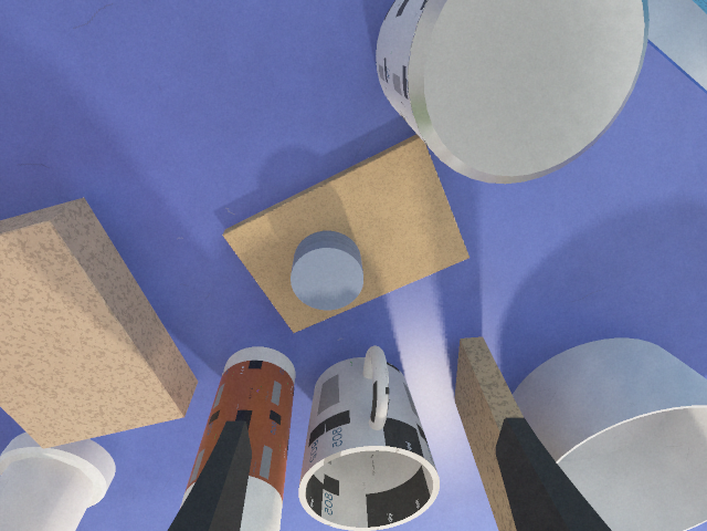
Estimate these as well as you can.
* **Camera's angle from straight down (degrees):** 30 deg
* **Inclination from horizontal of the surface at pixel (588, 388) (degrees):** 84 deg
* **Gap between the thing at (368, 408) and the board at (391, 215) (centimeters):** 3.0 centimetres
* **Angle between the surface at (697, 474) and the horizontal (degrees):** 84 deg
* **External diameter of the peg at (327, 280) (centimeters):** 4.4 centimetres
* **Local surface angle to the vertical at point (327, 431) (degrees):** 5 deg
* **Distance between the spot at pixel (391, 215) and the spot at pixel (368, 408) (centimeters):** 12.9 centimetres
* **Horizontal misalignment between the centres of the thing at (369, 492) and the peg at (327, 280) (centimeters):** 13.3 centimetres
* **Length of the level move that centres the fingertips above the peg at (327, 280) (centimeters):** 2.5 centimetres
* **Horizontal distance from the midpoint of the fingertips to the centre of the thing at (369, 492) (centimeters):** 15.0 centimetres
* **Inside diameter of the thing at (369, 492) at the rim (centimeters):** 8.4 centimetres
